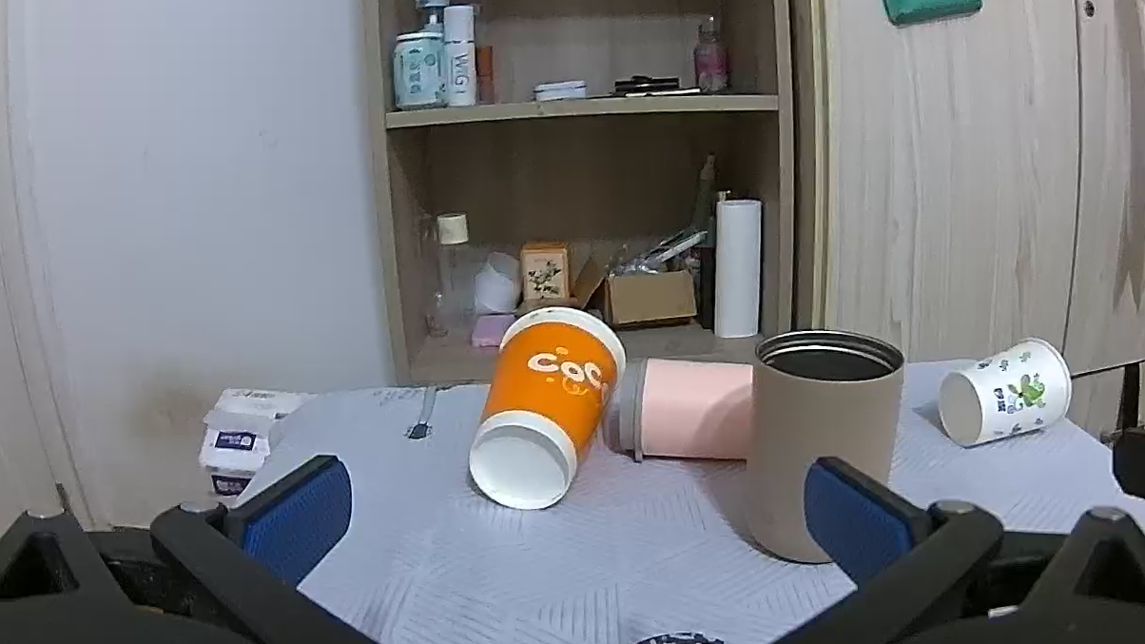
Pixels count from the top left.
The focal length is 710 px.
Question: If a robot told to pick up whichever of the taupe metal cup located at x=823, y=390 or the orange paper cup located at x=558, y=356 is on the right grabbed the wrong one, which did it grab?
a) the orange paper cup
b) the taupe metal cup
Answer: a

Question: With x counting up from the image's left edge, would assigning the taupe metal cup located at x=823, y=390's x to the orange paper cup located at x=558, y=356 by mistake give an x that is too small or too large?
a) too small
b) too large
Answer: b

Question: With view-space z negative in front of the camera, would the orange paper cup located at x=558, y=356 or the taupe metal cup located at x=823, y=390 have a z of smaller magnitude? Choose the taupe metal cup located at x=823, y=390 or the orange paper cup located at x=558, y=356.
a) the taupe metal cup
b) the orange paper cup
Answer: a

